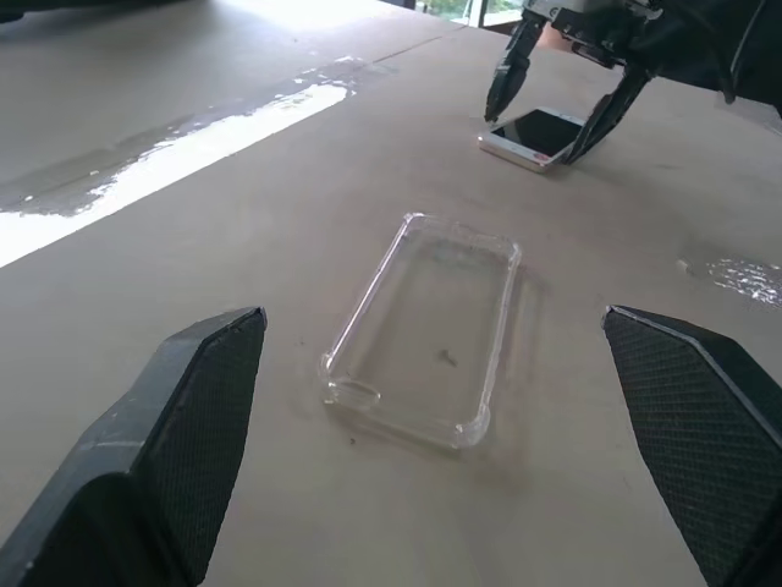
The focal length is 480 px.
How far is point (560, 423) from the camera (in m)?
0.16
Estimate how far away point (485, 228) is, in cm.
24.6
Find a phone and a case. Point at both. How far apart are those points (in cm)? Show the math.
Phone: pixel (538, 133), depth ≈ 34.1 cm
Case: pixel (428, 332), depth ≈ 18.6 cm
Difference across the image ≈ 15.7 cm
Depth difference = 34.1 − 18.6 = 15.5 cm
Straight-line distance = √(difference across the image² + depth difference²) = √(15.7² + 15.5²) = 22.1 cm
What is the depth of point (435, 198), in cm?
26.0
